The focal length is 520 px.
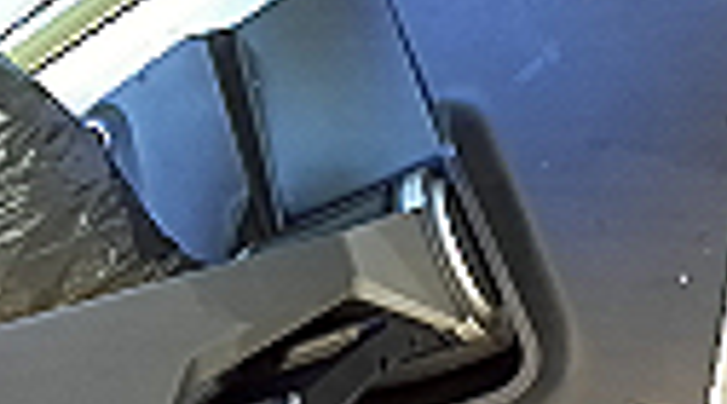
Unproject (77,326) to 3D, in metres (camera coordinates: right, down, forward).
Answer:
(-0.065, 0.028, 0.124)

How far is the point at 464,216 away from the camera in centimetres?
36.0

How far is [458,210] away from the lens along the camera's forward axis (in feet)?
1.18

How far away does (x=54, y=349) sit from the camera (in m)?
0.12

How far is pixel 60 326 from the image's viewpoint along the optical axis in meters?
0.12

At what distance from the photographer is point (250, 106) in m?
0.55

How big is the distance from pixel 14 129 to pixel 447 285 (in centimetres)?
24.7

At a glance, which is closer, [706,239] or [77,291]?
[77,291]

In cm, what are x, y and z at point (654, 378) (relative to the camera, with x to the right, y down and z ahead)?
(19.0, 11.5, 33.4)

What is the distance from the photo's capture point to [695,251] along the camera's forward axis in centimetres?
33.1

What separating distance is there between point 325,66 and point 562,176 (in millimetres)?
256

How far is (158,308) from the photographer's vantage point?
146 mm

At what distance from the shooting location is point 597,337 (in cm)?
34.6

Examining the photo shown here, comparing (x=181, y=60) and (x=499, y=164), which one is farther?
(x=181, y=60)

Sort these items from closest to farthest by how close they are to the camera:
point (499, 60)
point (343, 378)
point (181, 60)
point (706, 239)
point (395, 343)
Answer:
point (343, 378) → point (395, 343) → point (706, 239) → point (499, 60) → point (181, 60)

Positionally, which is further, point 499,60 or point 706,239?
point 499,60

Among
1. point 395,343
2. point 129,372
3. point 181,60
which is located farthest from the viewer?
point 181,60

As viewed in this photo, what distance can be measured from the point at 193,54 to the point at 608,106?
1.374ft

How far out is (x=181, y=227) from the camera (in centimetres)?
54.3

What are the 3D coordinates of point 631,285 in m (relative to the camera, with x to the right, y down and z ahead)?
(0.180, 0.056, 0.343)

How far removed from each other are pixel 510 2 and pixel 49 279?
1.175 ft

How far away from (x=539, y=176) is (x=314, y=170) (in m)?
0.22

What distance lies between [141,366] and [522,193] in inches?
11.75
